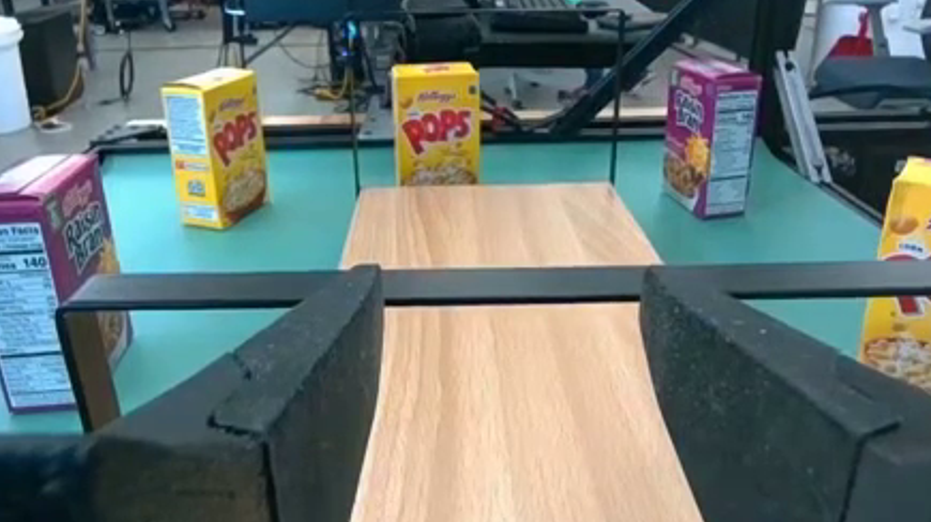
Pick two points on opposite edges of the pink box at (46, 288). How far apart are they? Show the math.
Real span ~ 13.3 cm
Edge pixels: (20, 163), (72, 407)
Span in pixels = sqrt((72 - 20)**2 + (407 - 163)**2) = 249 px
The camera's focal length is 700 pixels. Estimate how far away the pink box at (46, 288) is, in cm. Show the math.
Distance from the camera = focal length * real span / span in pixels = 700 * 13.3 / 249 = 37.4 cm
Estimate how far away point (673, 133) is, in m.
0.61
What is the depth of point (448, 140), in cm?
58.1
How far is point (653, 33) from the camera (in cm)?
75.5
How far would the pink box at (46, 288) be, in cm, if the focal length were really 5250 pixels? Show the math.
Distance from the camera = focal length * real span / span in pixels = 5250 * 13.3 / 249 = 280.4 cm
